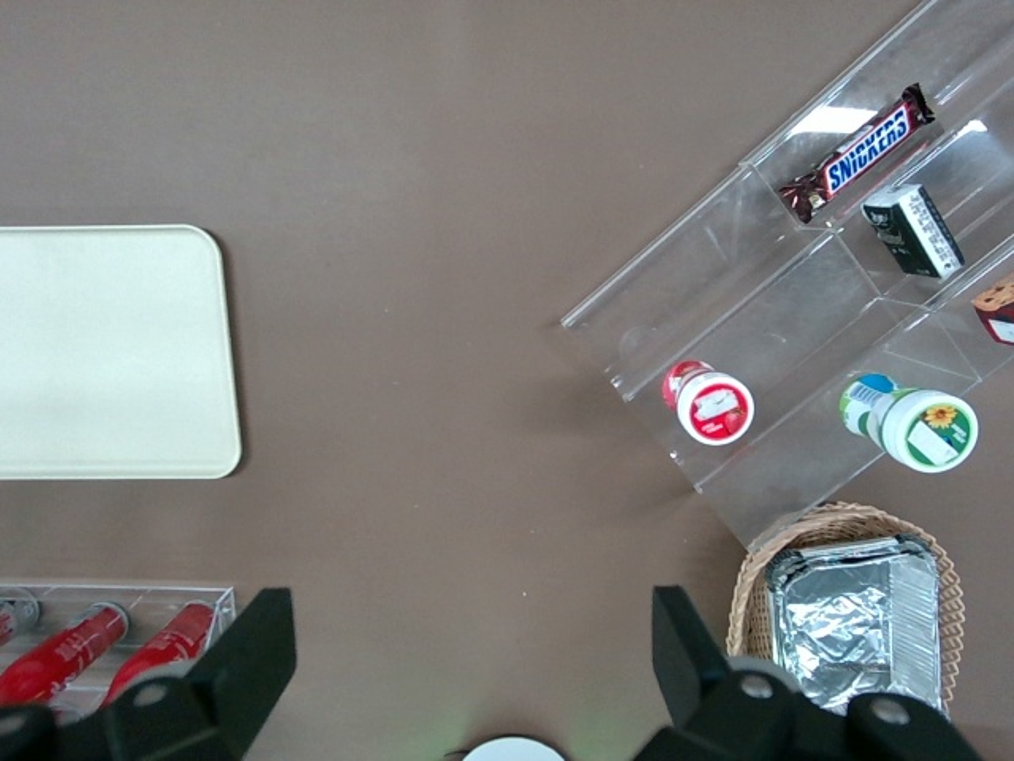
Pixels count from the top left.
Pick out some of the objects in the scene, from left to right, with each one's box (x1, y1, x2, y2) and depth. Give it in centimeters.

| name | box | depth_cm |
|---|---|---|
| clear plastic organizer | [562, 0, 1014, 545] | 60.3 |
| white red container | [662, 360, 754, 446] | 42.4 |
| brown wicker basket | [726, 503, 965, 704] | 59.9 |

